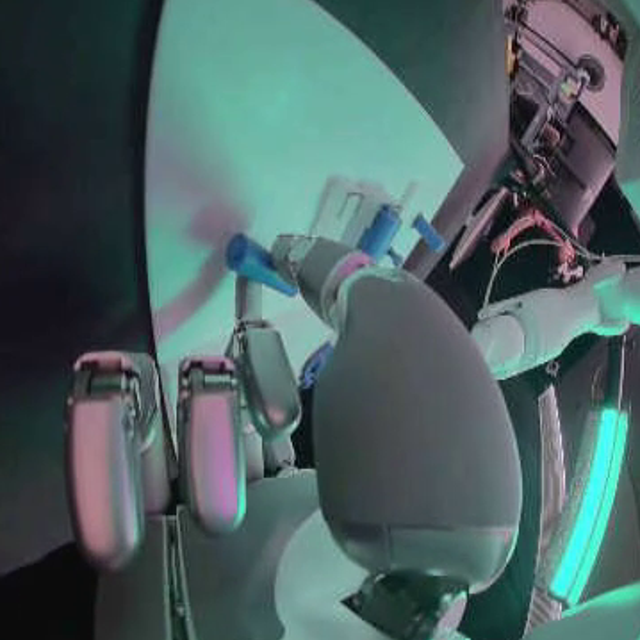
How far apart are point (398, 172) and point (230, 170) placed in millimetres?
156

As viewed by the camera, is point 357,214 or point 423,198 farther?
point 423,198

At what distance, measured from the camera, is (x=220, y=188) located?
0.319 ft

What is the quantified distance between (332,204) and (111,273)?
0.13m

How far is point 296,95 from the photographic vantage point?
0.09m

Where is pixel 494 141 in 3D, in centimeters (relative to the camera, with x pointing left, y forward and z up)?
(-34.8, 35.7, 28.1)

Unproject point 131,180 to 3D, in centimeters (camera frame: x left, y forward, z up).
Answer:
(7.1, 6.8, 4.4)

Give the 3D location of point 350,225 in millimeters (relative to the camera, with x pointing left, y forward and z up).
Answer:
(-23, 171, 56)

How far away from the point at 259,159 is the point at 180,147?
38 mm

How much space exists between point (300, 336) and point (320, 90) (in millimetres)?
217

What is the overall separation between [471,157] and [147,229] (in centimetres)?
43.4

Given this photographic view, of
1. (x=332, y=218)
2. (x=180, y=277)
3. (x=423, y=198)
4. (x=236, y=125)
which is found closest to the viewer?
(x=236, y=125)

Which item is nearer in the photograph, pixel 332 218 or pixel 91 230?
pixel 91 230

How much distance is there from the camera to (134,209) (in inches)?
2.98

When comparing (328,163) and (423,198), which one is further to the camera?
(423,198)

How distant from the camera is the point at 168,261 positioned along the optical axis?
0.10 meters

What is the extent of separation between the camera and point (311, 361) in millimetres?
377

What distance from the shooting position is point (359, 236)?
18.6 cm

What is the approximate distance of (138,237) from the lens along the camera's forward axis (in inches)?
3.32

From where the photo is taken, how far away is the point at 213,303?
0.14 metres

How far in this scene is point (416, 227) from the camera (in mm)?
281

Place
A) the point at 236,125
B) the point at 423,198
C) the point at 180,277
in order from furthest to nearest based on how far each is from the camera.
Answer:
the point at 423,198 → the point at 180,277 → the point at 236,125
